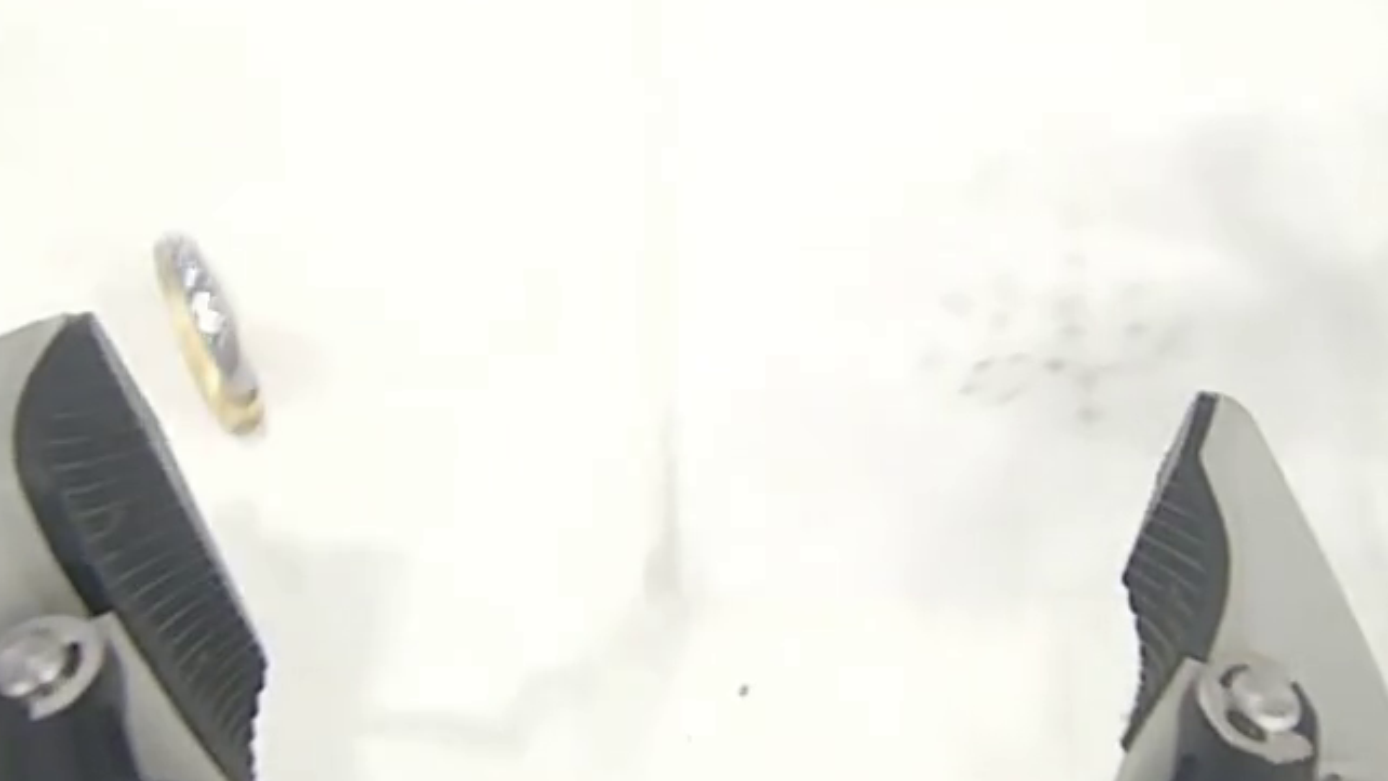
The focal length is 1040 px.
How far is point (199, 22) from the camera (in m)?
0.266
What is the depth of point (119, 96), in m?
0.256
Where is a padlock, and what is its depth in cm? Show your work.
Position in the image: (206, 336)
Endpoints: (175, 231), (243, 436)
Apparent size = sqrt((243 - 175)**2 + (436 - 231)**2) = 216 px
Physical size ~ 5.3 cm
Depth = focal length * physical size / apparent size = 1040 * 5.3 / 216 = 25.5 cm
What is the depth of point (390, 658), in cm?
26.5
